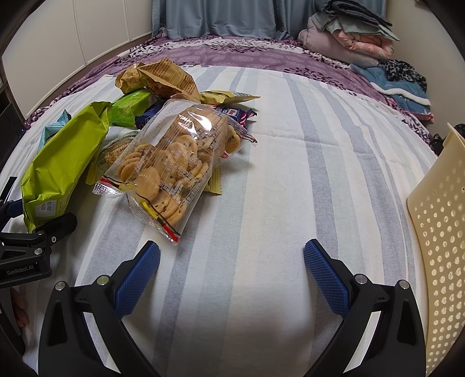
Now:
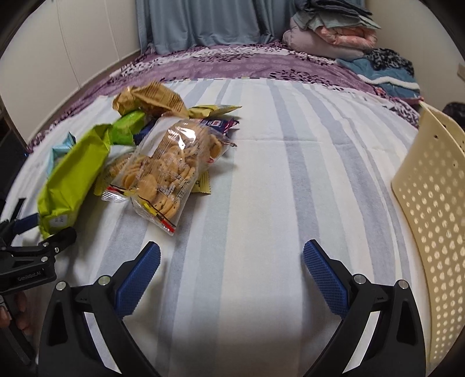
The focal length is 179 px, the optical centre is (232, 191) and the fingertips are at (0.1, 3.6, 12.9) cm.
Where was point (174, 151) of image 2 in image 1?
[184, 142]
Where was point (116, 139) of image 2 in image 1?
[116, 119]
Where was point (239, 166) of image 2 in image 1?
[255, 165]
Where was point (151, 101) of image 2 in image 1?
[159, 80]
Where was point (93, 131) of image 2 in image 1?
[90, 108]
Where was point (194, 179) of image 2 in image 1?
[207, 179]
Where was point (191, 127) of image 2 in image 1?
[207, 115]
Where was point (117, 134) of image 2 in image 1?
[118, 114]
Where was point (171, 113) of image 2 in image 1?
[182, 96]
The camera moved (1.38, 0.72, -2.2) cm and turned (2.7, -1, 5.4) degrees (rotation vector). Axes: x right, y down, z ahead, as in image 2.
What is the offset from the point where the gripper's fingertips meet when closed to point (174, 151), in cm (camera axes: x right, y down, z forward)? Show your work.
In image 1: (184, 142)
Lens distortion: too large to triangulate
Estimated depth ≈ 13.0 cm
Right of the camera ≈ -4.4 cm
Down from the camera ≈ -3.0 cm
From the fingertips = (right, down, depth) − fingertips = (-4.4, -3.0, 13.0) − (0.1, 3.6, 12.9) = (-4.5, -6.6, 0.1) cm
Between the fingers? no
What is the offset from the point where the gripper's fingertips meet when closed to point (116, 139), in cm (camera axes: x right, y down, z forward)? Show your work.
In image 1: (116, 119)
Lens distortion: too large to triangulate
Estimated depth ≈ 21.9 cm
Right of the camera ≈ -17.2 cm
Down from the camera ≈ -7.8 cm
From the fingertips = (right, down, depth) − fingertips = (-17.2, -7.8, 21.9) − (0.1, 3.6, 12.9) = (-17.3, -11.4, 9.0) cm
Between the fingers? no
